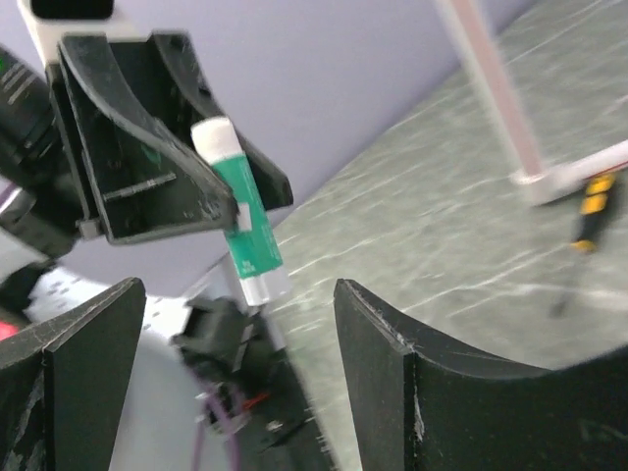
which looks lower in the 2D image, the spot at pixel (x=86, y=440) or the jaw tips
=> The spot at pixel (x=86, y=440) is lower in the 2D image.
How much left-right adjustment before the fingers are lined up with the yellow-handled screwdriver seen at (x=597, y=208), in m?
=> Approximately 0.334 metres to the right.
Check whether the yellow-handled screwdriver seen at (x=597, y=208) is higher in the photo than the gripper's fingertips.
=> Yes.
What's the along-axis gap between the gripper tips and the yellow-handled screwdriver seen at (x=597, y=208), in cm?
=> The yellow-handled screwdriver seen at (x=597, y=208) is 20.1 centimetres ahead.
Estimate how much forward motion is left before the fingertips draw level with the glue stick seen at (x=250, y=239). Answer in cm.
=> Roughly 2.1 centimetres.
